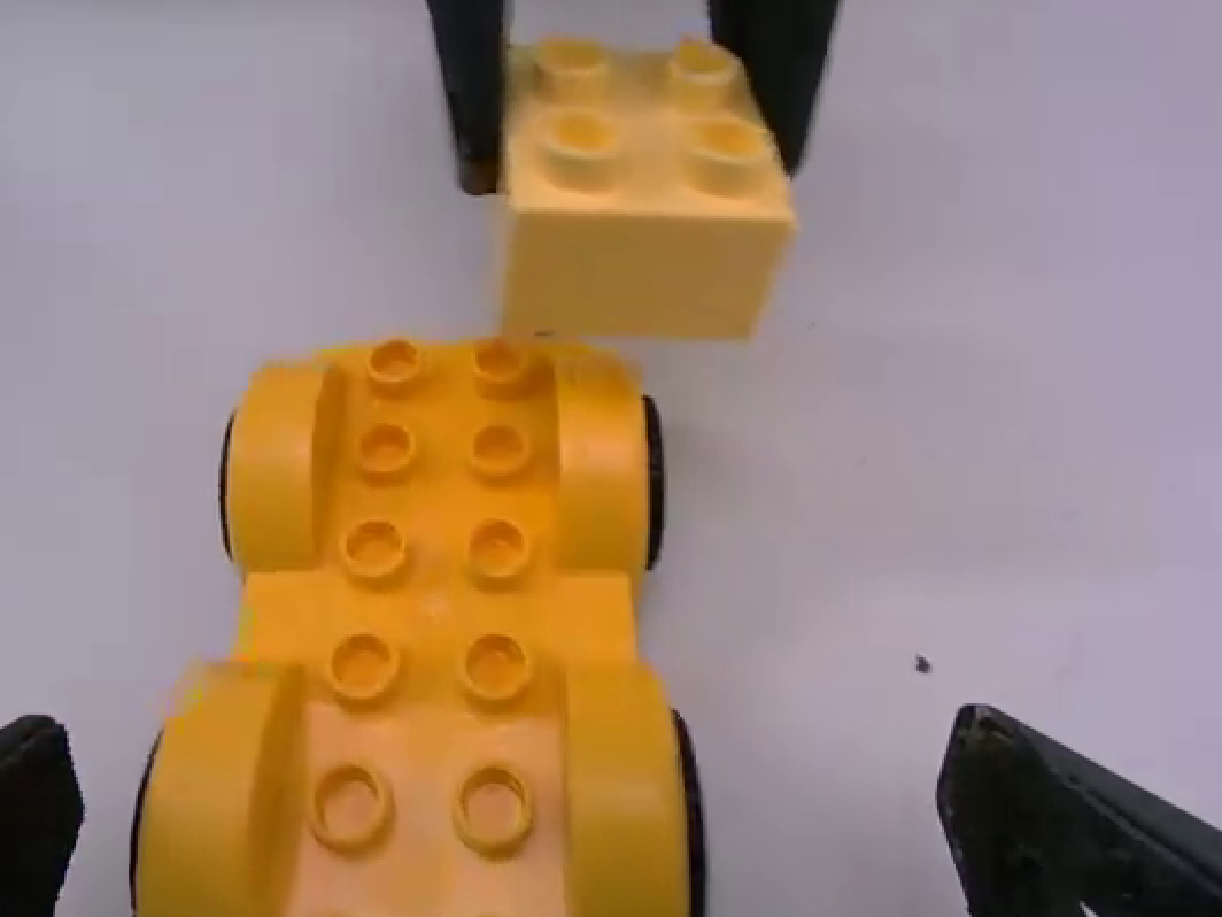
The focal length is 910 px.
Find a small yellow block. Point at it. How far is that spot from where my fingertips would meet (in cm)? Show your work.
Where the fingertips would meet: pixel (505, 764), depth ≈ 9.5 cm
Small yellow block: pixel (651, 221), depth ≈ 9.6 cm
Ahead = object depth - fingertip depth = 9.6 - 9.5 = 0.1 cm
Right of the fingertips ≈ 1.6 cm
Down from the fingertips ≈ -5.7 cm
Straight-line distance = √(ahead² + right² + down²) = √(0.1² + 1.6² + (-5.7)²) = 5.9 cm
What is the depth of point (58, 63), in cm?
23.6
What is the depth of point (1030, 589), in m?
0.137
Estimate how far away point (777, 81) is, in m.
0.106
